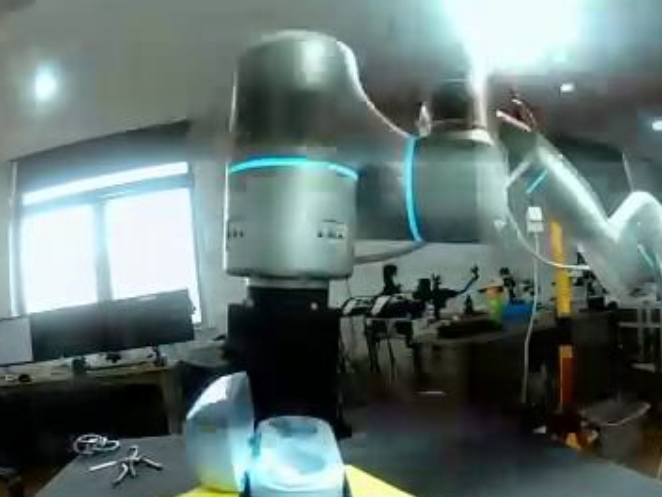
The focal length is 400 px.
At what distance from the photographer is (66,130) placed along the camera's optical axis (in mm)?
2392

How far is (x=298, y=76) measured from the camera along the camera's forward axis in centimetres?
25.2

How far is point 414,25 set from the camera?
82.95 inches

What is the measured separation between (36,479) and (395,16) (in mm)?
3574

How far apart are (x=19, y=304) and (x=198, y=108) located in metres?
2.045

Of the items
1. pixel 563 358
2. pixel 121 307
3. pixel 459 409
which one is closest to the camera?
pixel 459 409

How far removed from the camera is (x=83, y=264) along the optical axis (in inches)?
101.02

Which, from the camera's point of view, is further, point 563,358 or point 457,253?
point 457,253

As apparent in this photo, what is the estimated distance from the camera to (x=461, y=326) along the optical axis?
1.694 metres

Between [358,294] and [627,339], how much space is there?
199.4 centimetres

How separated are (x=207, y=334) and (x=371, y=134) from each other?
2.542 metres

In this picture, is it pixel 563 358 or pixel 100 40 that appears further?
pixel 100 40

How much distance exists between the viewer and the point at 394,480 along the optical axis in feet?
1.231

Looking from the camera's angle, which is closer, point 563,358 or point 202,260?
point 563,358

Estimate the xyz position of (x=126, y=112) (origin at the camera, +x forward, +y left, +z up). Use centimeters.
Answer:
(244.5, 140.1, 103.5)

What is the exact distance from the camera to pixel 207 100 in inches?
102.36

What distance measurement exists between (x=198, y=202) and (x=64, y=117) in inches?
47.78

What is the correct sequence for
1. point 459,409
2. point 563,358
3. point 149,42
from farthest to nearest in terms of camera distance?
point 149,42 → point 563,358 → point 459,409

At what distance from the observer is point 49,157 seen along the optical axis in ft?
8.406

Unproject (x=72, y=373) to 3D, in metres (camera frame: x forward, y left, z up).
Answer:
(1.844, 1.490, -0.669)

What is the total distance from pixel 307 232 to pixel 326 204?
0.074 ft

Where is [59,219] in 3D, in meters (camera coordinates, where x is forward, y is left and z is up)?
(2.573, 2.092, 0.322)

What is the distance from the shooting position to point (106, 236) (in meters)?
2.642
